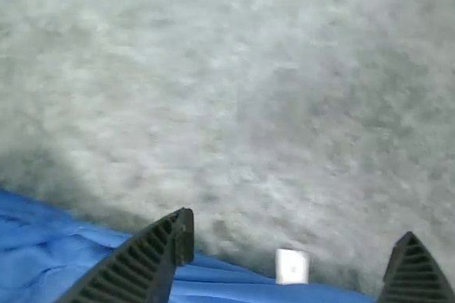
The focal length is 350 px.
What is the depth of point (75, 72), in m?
0.166
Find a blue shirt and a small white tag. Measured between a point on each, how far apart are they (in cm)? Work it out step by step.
Blue shirt: at (42, 276), depth ≈ 17.3 cm
Small white tag: at (292, 265), depth ≈ 18.6 cm
Difference across the image ≈ 12.4 cm
Depth difference = 18.6 - 17.3 = 1.3 cm
Straight-line distance = √(difference across the image² + depth difference²) = √(12.4² + 1.3²) = 12.5 cm
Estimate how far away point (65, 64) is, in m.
0.166
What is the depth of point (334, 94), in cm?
16.7
